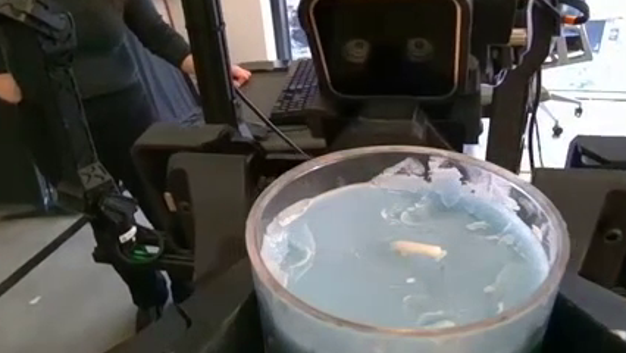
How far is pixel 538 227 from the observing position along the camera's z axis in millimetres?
79

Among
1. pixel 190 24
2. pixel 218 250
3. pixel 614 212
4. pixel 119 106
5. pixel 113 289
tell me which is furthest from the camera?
pixel 113 289

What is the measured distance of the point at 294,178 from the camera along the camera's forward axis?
0.297 feet

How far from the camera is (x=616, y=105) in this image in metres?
3.220

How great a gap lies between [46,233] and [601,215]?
2801 millimetres

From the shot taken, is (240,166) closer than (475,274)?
No

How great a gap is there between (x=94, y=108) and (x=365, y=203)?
132.6 centimetres

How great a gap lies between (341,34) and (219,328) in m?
0.110

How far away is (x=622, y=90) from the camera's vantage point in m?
3.227

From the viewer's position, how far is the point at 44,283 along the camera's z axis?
7.081 feet

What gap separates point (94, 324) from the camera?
6.225 ft

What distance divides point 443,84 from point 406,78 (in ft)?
0.041

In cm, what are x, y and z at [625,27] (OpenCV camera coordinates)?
(212.9, -101.9, 306.8)

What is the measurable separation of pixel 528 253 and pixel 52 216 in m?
2.949

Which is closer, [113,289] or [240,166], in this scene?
[240,166]

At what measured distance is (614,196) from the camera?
129 millimetres

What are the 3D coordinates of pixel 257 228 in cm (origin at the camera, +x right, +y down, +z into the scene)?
(-0.9, 0.9, 8.1)

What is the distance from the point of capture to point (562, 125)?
3.011 m

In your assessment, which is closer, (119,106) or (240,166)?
(240,166)

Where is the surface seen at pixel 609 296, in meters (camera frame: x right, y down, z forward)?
(0.049, 0.020, 0.074)

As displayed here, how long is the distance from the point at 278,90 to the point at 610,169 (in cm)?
117.8

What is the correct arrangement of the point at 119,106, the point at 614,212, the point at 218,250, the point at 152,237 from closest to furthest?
the point at 614,212, the point at 218,250, the point at 152,237, the point at 119,106

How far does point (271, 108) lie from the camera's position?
1.173 m
